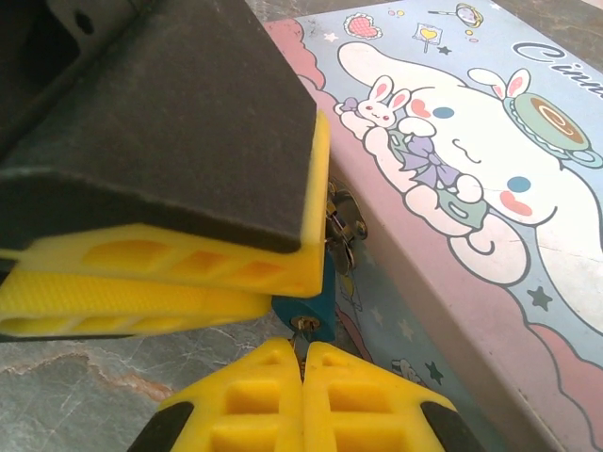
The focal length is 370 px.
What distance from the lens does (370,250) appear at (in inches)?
4.11

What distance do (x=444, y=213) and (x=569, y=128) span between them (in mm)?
66

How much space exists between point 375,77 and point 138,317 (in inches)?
4.18

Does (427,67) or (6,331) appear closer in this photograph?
(6,331)

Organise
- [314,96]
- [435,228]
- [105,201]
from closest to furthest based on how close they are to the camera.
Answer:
[105,201]
[435,228]
[314,96]

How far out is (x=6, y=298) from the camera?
0.181 ft

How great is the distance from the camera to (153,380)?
0.14 m

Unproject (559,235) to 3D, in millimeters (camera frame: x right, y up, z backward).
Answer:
(67, -3, -96)

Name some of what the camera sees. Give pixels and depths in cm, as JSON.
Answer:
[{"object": "key", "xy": [302, 326], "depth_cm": 10.6}]

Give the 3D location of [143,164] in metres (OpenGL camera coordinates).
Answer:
(-0.017, 0.006, -0.039)

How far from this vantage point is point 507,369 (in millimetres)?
75

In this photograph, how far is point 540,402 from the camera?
0.07 m

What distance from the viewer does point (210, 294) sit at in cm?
8.3

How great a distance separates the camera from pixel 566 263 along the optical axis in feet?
0.30

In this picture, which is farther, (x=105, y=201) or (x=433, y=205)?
(x=433, y=205)

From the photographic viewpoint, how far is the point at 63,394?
130 mm

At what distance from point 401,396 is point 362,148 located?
0.07 metres

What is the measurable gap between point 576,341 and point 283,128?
0.255 feet
